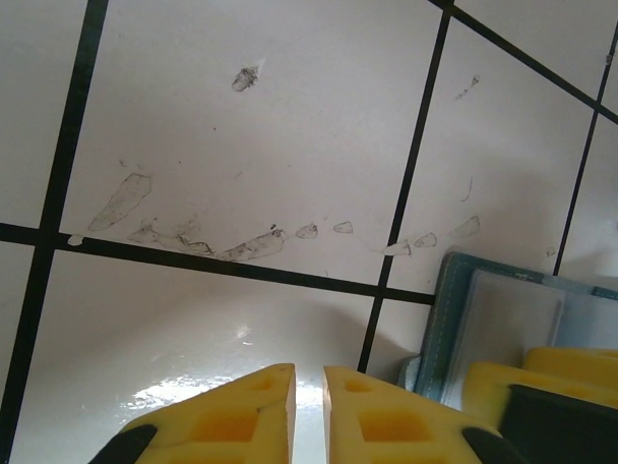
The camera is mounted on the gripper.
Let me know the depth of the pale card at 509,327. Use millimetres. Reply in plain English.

Along the camera's viewing axis, the pale card at 509,327 is 167mm out.

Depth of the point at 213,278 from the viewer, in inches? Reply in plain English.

The depth of the point at 213,278 is 4in.

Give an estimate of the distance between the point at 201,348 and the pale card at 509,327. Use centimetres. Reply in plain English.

The real-world distance between the point at 201,348 and the pale card at 509,327 is approximately 13cm.

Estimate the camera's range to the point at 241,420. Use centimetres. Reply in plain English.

The point at 241,420 appears at a camera distance of 7cm.

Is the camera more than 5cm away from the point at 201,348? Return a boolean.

True

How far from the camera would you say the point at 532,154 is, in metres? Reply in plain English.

The camera is separated from the point at 532,154 by 0.17m.

